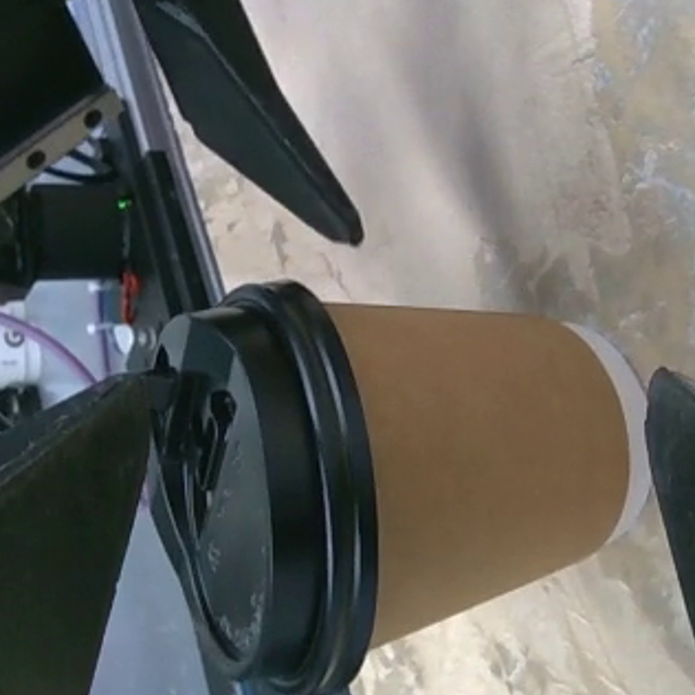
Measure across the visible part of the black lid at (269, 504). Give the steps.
Real size ~ 8.2 cm
Edges: (241, 290), (295, 691)
Size in pixels = sqrt((295 - 241)**2 + (691 - 290)**2) = 405 px
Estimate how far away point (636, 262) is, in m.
0.217
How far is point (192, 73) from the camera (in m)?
0.221
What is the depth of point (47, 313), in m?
0.758
